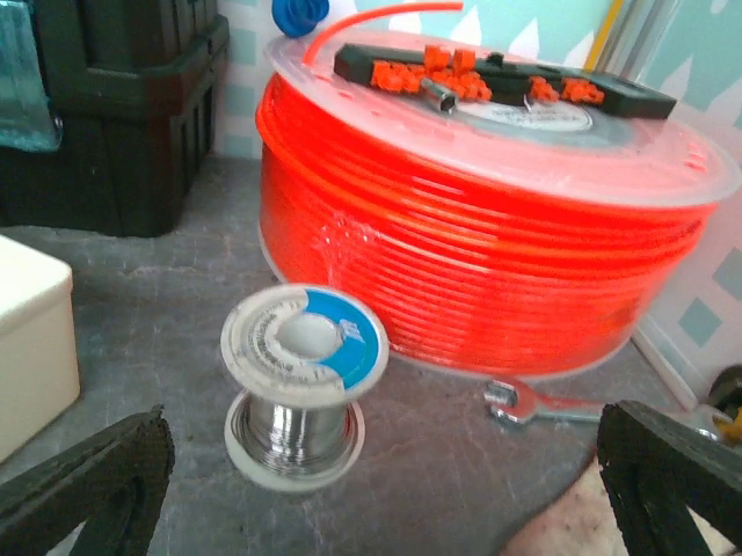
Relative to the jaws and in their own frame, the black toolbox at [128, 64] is 4.9in to the left, 2.7in up and 7.5in forward.
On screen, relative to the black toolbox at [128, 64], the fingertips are lower.
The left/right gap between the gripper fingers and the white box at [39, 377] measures 5.0in to the left.
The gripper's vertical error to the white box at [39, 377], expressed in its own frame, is 1.6in down.
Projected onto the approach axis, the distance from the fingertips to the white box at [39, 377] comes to 2.8in.
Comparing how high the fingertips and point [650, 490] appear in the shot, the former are higher.
